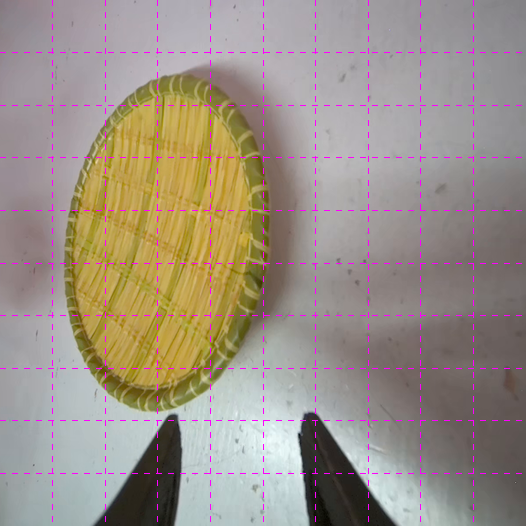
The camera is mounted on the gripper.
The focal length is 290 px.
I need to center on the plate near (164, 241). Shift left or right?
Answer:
left
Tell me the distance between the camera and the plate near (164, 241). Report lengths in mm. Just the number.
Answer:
188
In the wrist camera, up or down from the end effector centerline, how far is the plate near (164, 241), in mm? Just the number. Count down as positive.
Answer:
-15
